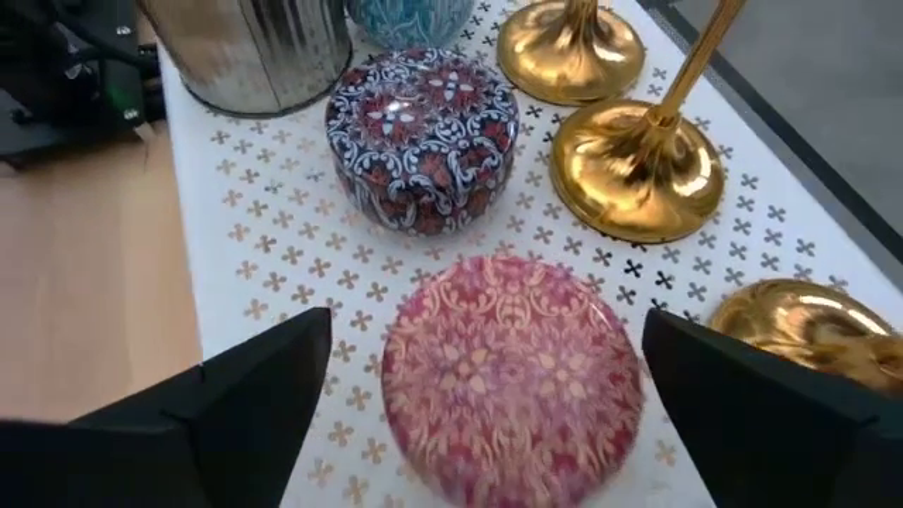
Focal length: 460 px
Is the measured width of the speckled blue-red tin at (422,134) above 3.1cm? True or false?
True
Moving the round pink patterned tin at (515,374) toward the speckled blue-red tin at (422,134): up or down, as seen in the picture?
Up
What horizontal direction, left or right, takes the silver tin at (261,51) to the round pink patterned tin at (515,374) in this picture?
Right
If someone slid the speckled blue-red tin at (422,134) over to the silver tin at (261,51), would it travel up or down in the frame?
Up
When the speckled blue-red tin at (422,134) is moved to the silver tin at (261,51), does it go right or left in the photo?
Left
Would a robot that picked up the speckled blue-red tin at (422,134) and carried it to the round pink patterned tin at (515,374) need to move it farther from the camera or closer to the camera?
Closer
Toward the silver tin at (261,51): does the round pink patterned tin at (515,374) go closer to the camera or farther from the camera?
Farther
